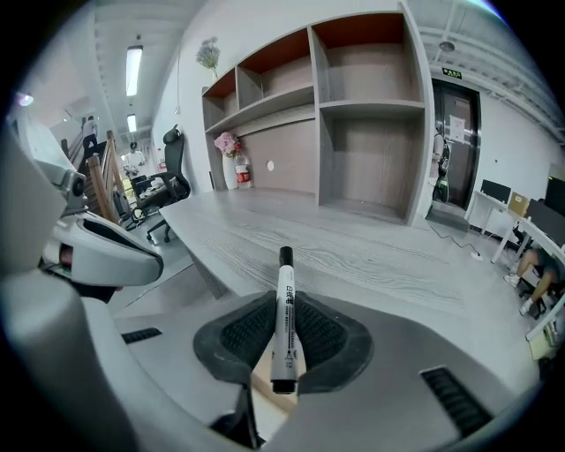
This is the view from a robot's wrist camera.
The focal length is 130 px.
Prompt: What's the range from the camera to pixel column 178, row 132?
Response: Estimated at 1.090 meters.

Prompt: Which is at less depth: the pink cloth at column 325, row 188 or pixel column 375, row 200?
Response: I can't spot any pink cloth.

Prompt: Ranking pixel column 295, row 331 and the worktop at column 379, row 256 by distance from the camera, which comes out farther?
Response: Farther: the worktop at column 379, row 256

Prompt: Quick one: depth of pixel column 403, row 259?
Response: I'd estimate 0.167 meters.

